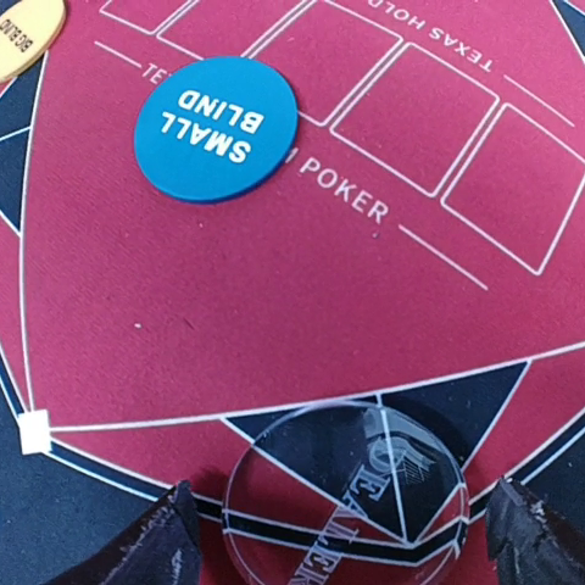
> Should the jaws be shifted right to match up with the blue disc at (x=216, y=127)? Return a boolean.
false
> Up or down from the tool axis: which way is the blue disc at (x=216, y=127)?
Move the gripper up.
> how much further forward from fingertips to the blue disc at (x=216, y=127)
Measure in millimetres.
53 millimetres from the fingertips.
